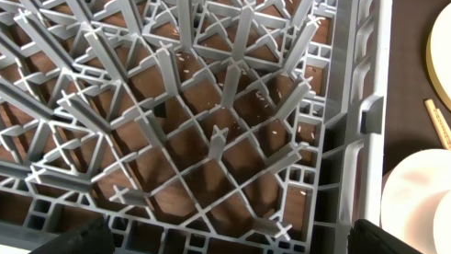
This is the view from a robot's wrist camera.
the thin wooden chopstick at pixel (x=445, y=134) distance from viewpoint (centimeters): 30.9
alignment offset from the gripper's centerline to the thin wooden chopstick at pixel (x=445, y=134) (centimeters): 22.5 right / 7.1 down
